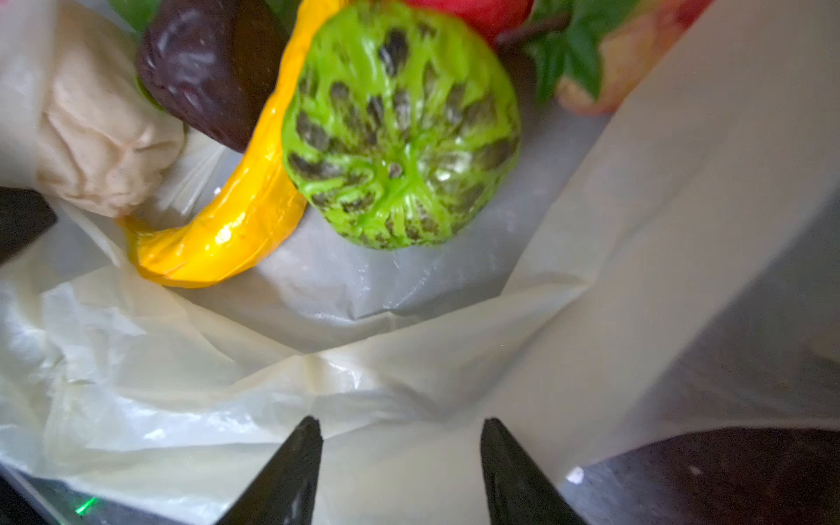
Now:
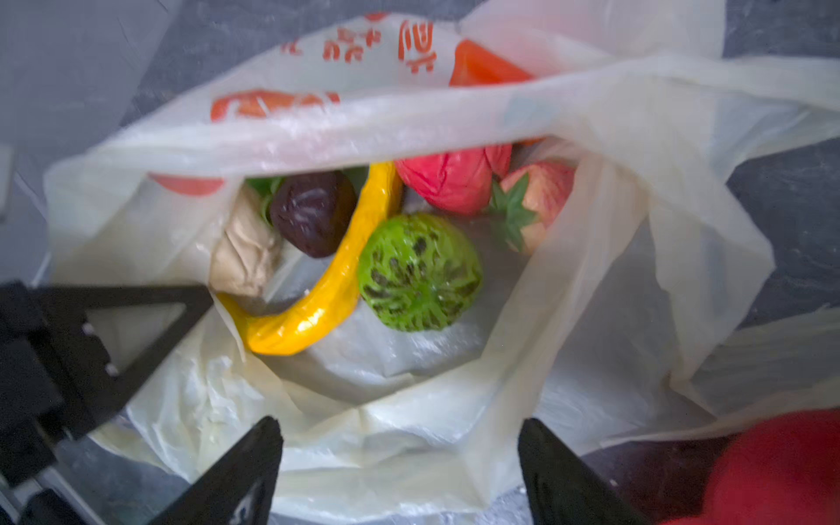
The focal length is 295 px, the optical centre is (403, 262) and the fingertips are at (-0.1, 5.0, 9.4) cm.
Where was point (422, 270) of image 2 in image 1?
[400, 113]
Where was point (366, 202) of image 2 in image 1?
[302, 29]
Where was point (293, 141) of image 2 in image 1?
out of view
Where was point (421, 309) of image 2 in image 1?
[402, 200]
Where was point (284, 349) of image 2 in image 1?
[191, 276]
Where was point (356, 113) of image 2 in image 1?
out of view
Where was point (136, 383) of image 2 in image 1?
out of view
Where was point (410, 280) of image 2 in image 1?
[376, 137]
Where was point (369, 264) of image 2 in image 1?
[295, 106]
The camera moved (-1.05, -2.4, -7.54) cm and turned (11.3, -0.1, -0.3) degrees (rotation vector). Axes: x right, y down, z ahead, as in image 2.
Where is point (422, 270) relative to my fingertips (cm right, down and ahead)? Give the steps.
Same point in image 1: (400, 113)
Lens distortion: small
Without the rotation = (400, 113) rotated by (-11.3, 0.1, 0.3) degrees = (401, 180)
Shift in y = 180 − 270 = -90 px
Pixels from centre = 180 − 262 = -82 px
Depth = (focal length × move down − pixels from centre × move ahead) ÷ shift = (295 × (-2.4) − (-82) × (-7.54)) ÷ (-90) = (-708 − 618.28) ÷ (-90) = -1326.28 ÷ (-90) = 14.7 cm
Right of the camera = (x − centre x) × depth ÷ focal length = (422 − 403) × 14.7 ÷ 295 = 0.9 cm
Down from the camera = (y − centre y) × depth ÷ focal length = (270 − 262) × 14.7 ÷ 295 = 0.4 cm
From the fingertips = (right, down, depth) − fingertips = (0.9, 0.4, 14.7) − (-0.1, 5.0, 9.4) = (1.0, -4.6, 5.3) cm
Between the fingers? no
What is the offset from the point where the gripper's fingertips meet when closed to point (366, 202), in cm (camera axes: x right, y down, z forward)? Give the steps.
Same point in image 1: (302, 29)
Lens distortion: small
Without the rotation = (302, 29) rotated by (-11.3, 0.1, 0.3) degrees = (316, 111)
Shift in y = 111 − 202 = -91 px
Pixels from centre = 111 − 262 = -151 px
Depth = (focal length × move down − pixels from centre × move ahead) ÷ shift = (295 × (-2.4) − (-151) × (-7.54)) ÷ (-91) = (-708 − 1138.54) ÷ (-91) = -1846.54 ÷ (-91) = 20.3 cm
Right of the camera ≈ -2.5 cm
Down from the camera ≈ -3.9 cm
From the fingertips = (right, down, depth) − fingertips = (-2.5, -3.9, 20.3) − (-0.1, 5.0, 9.4) = (-2.4, -8.9, 10.9) cm
Between the fingers? no
